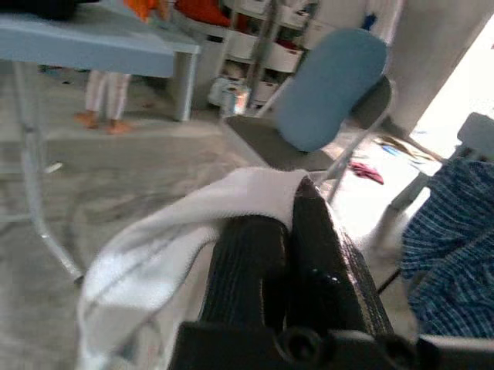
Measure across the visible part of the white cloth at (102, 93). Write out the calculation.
Physical size ~ 18.8 cm
Opposite edges: (86, 91), (126, 97)
Apparent size = sqrt((126 - 86)**2 + (97 - 91)**2) = 40 px
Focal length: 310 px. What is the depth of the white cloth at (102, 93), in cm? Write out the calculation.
Depth = focal length * physical size / apparent size = 310 * 18.8 / 40 = 145.7 cm
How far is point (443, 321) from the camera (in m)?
0.51
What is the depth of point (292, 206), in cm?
7.6
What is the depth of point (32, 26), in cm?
41.8
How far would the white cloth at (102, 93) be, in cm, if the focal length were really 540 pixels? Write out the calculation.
Depth = focal length * physical size / apparent size = 540 * 18.8 / 40 = 253.8 cm
